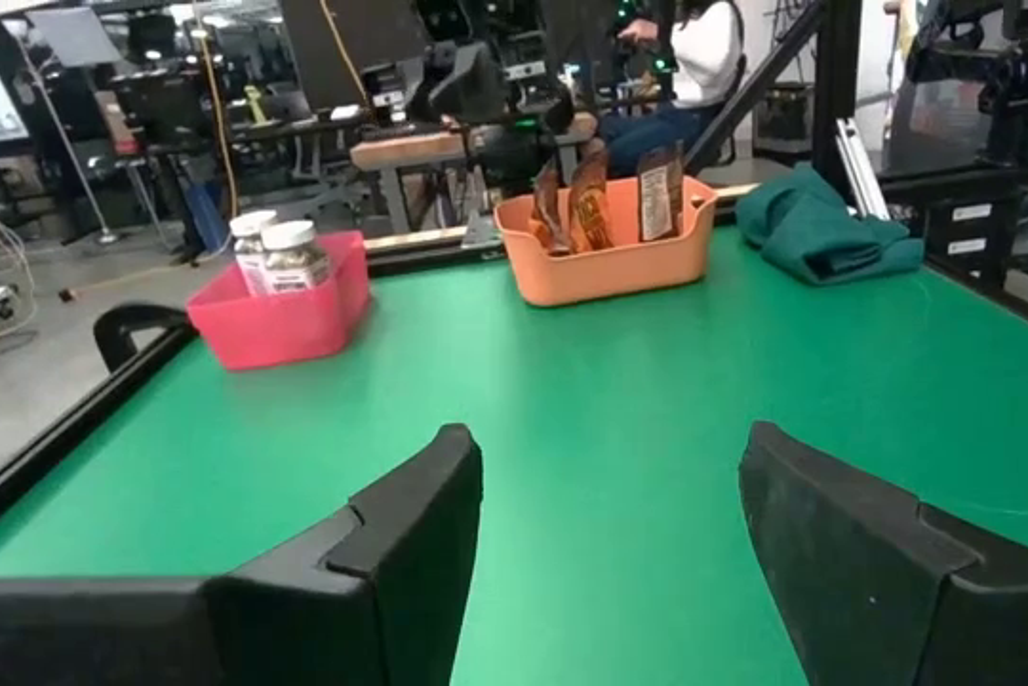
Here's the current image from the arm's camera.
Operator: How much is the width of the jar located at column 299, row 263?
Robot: 5.1 centimetres.
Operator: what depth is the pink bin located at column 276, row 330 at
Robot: 54.2 centimetres.
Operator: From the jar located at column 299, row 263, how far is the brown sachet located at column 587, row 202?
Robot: 26.7 centimetres.
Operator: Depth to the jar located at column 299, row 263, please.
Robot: 54.9 centimetres.
